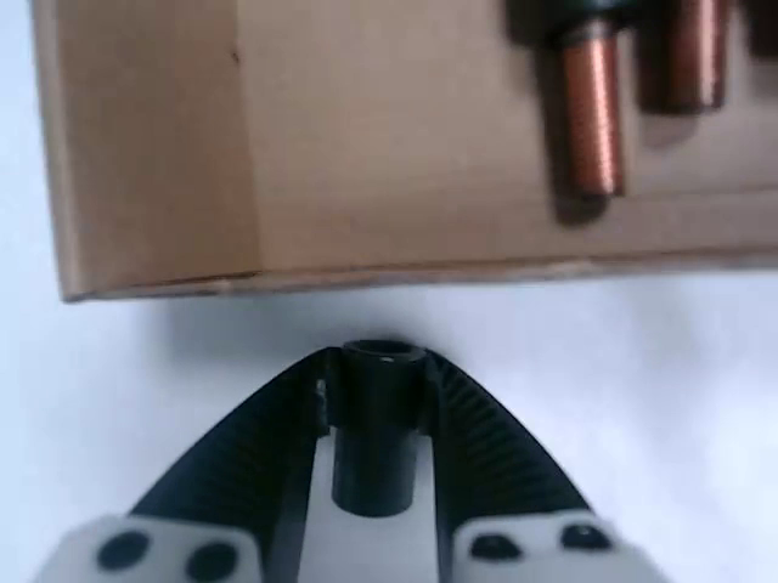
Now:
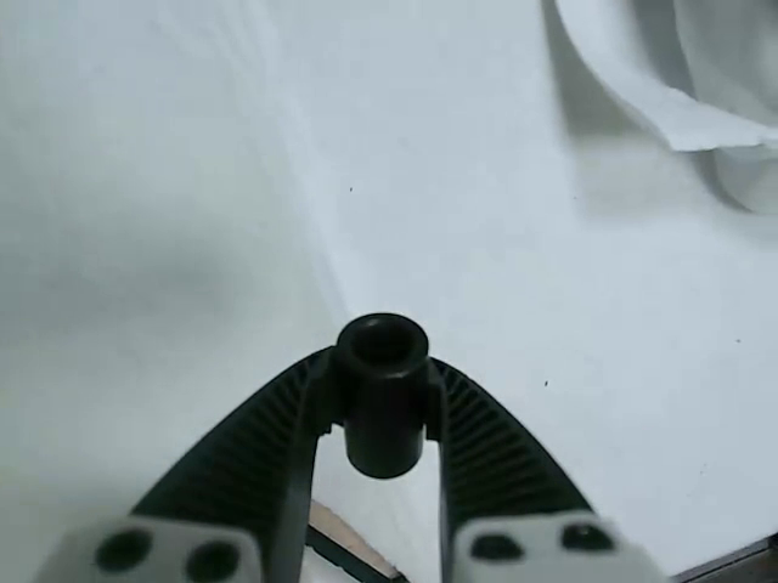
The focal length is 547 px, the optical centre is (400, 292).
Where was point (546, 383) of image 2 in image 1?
out of view
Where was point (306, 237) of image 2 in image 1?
out of view
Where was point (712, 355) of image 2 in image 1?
out of view
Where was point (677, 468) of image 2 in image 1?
out of view
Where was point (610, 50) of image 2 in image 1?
out of view
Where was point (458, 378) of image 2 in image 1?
on the gripper
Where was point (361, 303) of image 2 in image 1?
out of view
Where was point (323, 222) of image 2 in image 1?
out of view
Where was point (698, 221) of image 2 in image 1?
out of view
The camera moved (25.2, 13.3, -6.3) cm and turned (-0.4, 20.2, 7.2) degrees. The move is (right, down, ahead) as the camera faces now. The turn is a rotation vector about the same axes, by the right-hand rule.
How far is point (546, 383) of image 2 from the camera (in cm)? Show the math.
Match in image 1: out of view, so can't triangulate
Depth ~ 22.4 cm
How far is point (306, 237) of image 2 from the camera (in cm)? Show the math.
Match in image 1: out of view, so can't triangulate
Depth ~ 20.6 cm
